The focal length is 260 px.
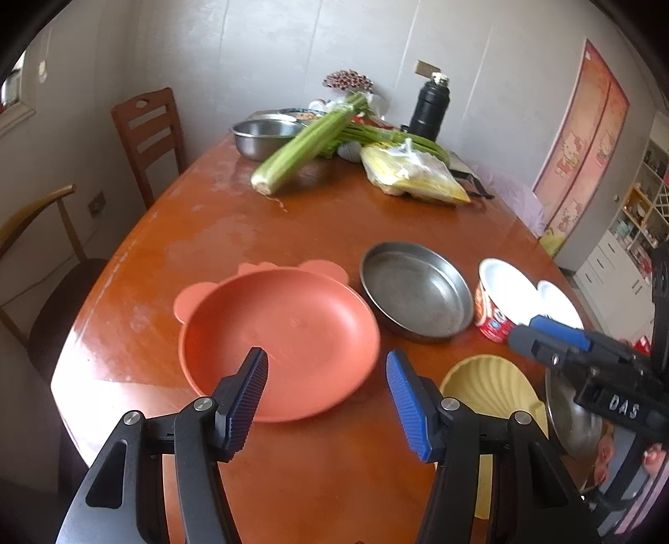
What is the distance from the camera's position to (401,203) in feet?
1.44

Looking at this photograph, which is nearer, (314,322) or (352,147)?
(314,322)

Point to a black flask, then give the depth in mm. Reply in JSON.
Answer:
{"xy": [431, 107], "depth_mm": 600}

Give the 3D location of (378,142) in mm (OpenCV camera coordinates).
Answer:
(112, -336, 525)

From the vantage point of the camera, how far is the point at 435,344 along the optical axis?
0.789ft

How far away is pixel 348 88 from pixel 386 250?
842mm

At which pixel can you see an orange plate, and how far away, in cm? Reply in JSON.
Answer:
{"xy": [280, 339], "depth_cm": 21.2}

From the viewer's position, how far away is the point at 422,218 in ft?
1.36

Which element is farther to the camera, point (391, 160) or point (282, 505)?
point (391, 160)

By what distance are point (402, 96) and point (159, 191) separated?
1.27 m

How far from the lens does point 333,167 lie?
0.50 meters

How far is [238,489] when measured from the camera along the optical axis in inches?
5.00

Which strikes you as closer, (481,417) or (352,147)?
(481,417)

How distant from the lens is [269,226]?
0.32 m

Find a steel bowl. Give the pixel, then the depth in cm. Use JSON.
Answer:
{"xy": [261, 136], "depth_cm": 40.4}

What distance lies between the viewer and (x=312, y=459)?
153mm

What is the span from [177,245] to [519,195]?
61.41 inches

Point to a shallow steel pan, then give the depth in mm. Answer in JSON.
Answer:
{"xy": [416, 291], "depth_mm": 285}

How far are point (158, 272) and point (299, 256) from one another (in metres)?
0.16

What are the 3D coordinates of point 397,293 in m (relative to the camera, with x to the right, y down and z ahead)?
(0.074, 0.007, 0.277)

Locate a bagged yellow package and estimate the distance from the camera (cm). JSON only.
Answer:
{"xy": [412, 174], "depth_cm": 40.9}

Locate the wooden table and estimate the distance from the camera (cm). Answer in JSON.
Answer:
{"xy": [234, 234], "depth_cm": 30.0}

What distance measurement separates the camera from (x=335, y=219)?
358mm
